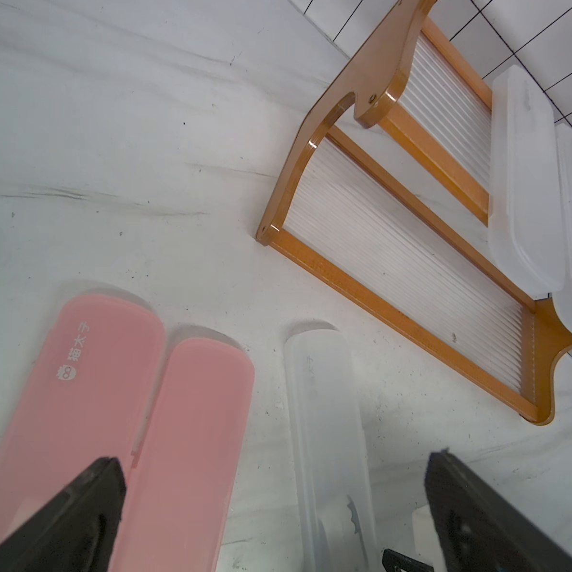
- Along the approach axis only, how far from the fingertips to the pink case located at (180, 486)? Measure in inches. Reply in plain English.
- The along-axis distance from the fingertips to the pink case located at (180, 486) works out to 3.7 inches.
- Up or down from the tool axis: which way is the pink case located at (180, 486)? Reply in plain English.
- In gripper coordinates, pointing straight at the pink case located at (180, 486) requires the gripper to move down.
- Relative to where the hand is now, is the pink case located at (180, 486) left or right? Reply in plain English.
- Compared with the jaws, the pink case located at (180, 486) is off to the left.
